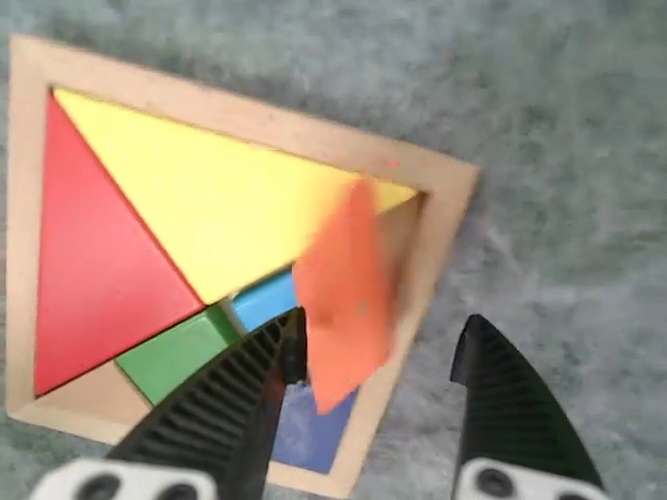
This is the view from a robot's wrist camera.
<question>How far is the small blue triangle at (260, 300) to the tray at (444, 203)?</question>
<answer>5.9 cm</answer>
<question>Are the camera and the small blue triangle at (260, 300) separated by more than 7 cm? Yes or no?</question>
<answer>Yes</answer>
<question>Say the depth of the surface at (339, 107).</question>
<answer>12.7 cm</answer>
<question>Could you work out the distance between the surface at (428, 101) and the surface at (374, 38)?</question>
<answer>2.1 cm</answer>
